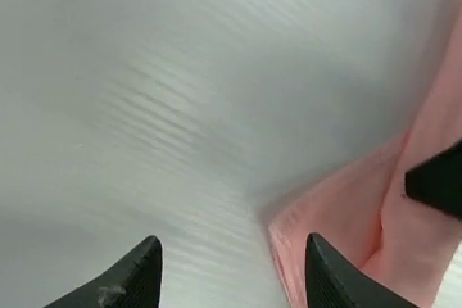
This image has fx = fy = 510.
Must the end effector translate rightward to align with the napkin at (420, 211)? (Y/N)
Y.

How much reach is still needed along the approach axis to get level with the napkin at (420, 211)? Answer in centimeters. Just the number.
5.5

